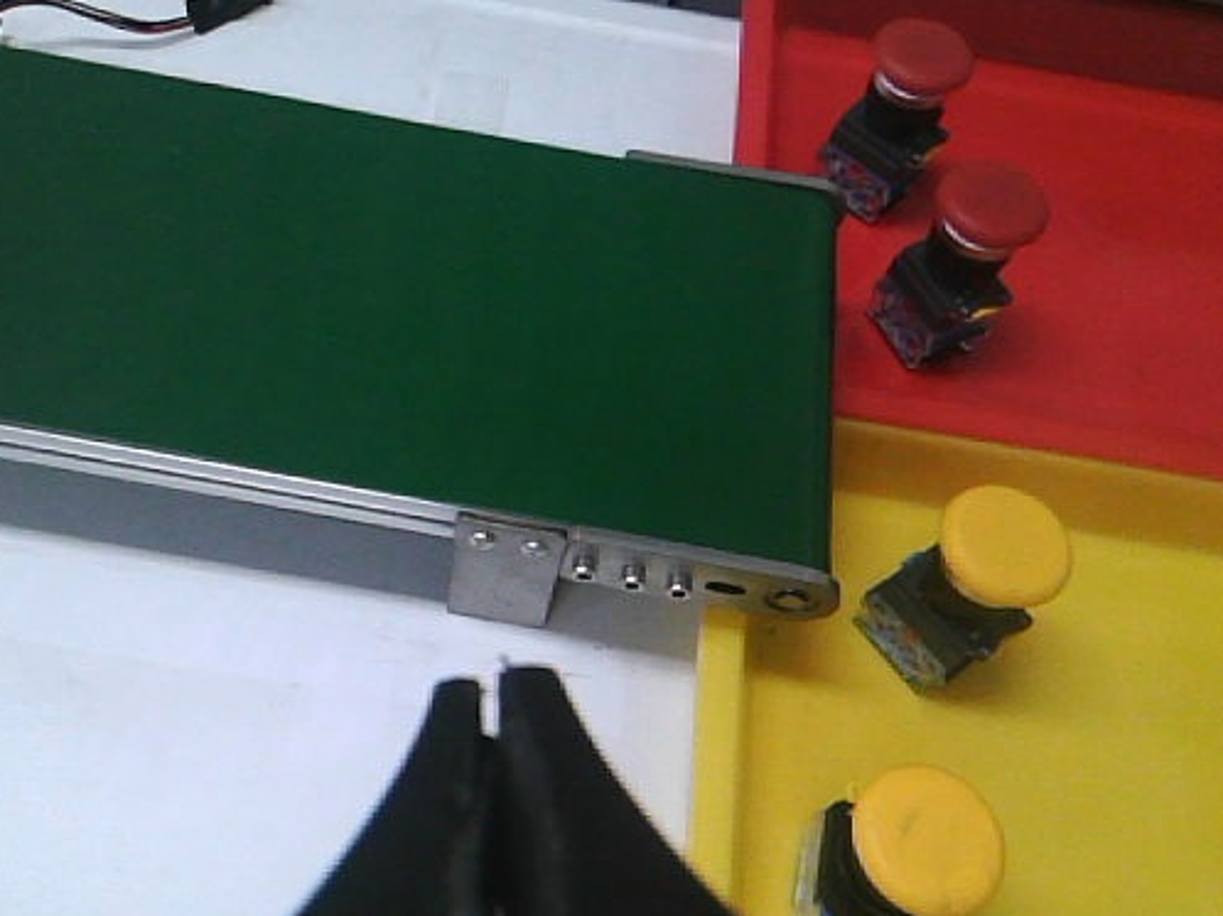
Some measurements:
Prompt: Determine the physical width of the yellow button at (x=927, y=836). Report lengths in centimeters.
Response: 3.6 cm

